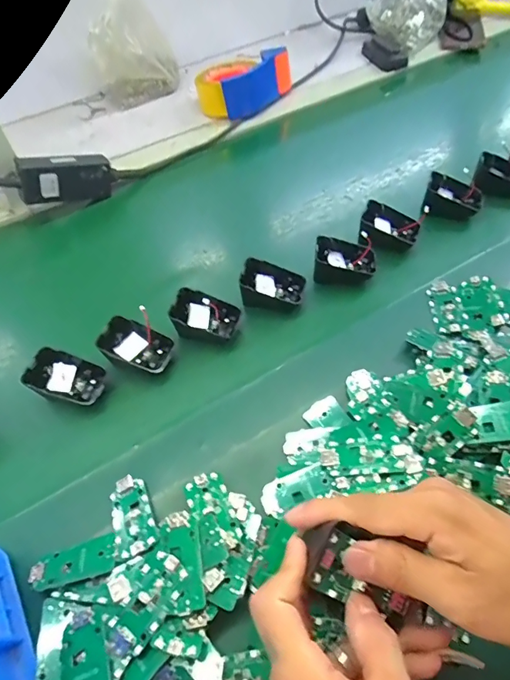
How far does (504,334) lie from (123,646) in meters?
0.405

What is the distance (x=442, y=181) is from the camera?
541 millimetres

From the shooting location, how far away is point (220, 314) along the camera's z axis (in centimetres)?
45.8

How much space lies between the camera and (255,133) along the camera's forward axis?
793 mm

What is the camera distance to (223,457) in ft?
1.228

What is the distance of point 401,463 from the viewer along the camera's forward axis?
1.111ft

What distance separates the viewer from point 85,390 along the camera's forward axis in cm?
42.2

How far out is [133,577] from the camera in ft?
1.011

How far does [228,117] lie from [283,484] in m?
0.603

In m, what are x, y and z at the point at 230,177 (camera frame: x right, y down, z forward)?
(-0.049, -0.318, 0.857)

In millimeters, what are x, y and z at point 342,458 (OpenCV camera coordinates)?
(71, 96, 356)

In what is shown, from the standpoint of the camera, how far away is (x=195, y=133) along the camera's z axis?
27.04 inches

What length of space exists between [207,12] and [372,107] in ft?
2.594

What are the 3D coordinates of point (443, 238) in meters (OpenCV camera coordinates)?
(0.224, -0.121, 0.524)

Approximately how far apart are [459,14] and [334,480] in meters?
1.116

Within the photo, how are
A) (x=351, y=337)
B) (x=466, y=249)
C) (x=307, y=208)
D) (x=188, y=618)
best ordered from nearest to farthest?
(x=188, y=618), (x=351, y=337), (x=466, y=249), (x=307, y=208)

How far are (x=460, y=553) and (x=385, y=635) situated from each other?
2.19 inches

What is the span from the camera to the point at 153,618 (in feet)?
0.956

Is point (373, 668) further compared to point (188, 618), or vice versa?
point (188, 618)

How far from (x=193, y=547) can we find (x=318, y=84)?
0.856 m

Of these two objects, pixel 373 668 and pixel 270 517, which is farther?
pixel 270 517

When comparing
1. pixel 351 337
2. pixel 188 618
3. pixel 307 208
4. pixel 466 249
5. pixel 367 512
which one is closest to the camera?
pixel 367 512
